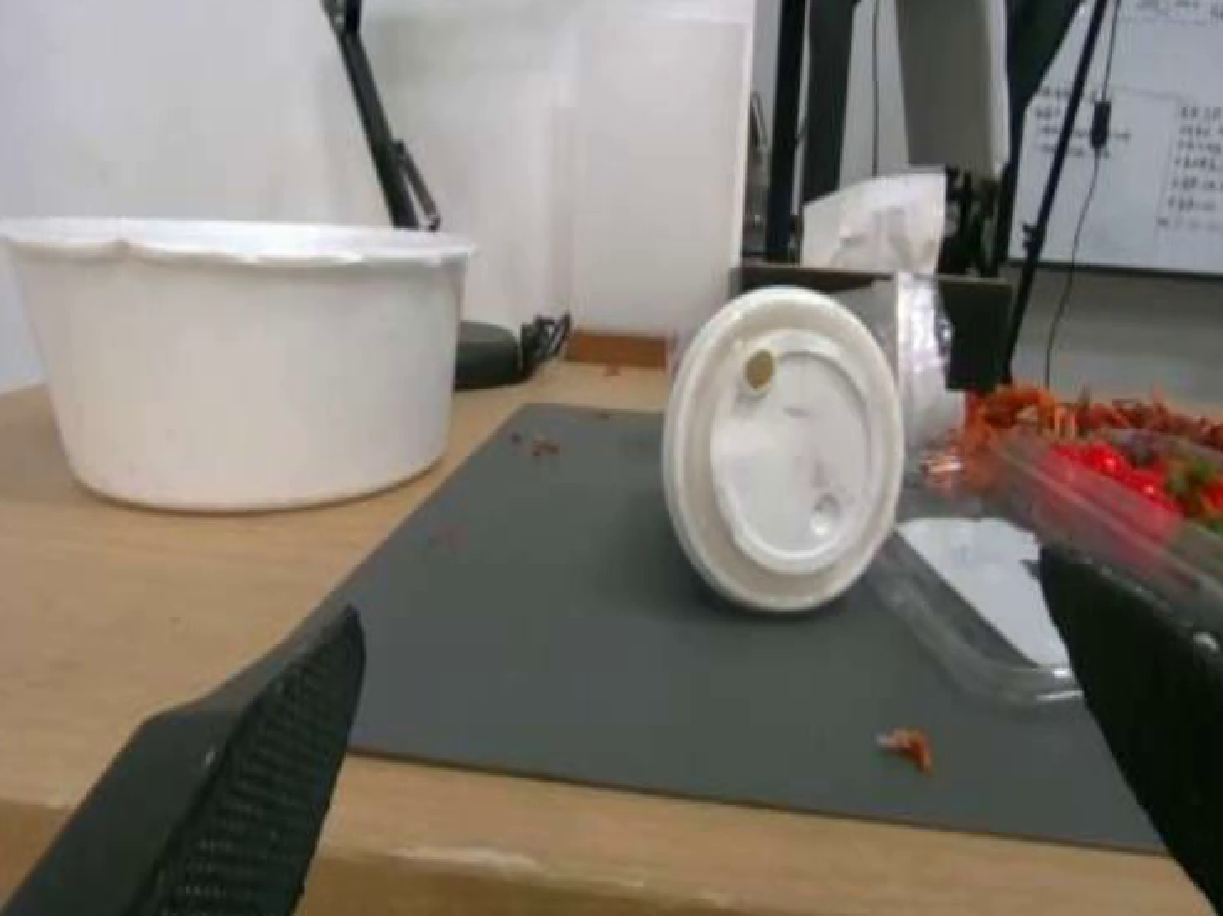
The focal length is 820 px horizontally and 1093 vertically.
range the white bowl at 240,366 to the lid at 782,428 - 23.0 cm.
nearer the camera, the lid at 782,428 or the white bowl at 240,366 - The lid.
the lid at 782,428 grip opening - 8.7 cm.
